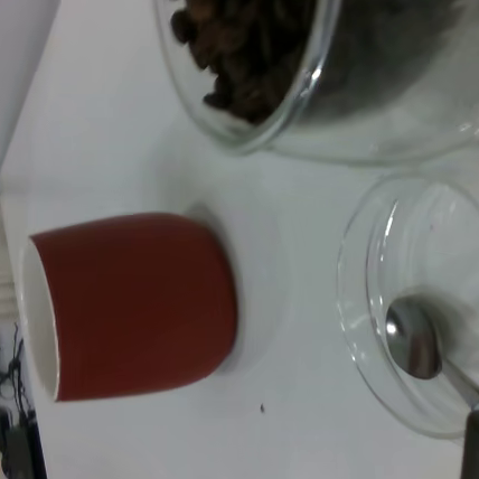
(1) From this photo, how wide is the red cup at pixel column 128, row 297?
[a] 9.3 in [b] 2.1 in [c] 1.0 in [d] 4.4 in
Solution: d
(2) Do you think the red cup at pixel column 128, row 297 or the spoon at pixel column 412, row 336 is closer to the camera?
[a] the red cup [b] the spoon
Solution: b
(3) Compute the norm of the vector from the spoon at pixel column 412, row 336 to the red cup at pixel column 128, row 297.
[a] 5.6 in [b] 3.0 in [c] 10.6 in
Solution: a
